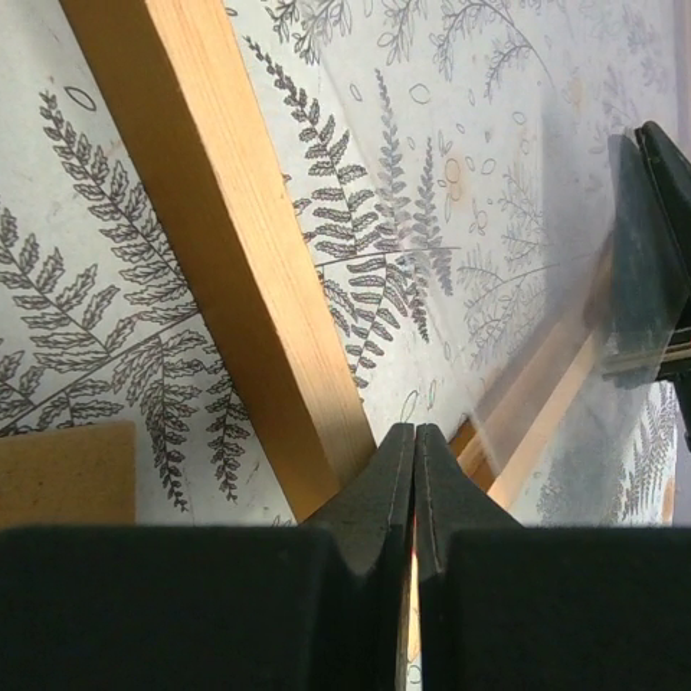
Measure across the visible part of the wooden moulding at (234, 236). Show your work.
Actual span ≈ 2.4 cm
Opposite edges: (179, 261), (293, 210)
Span in the image = √((293 - 179)² + (261 - 210)²) = 125 px
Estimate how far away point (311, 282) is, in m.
0.12
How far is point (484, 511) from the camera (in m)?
0.09
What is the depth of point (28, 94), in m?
0.10
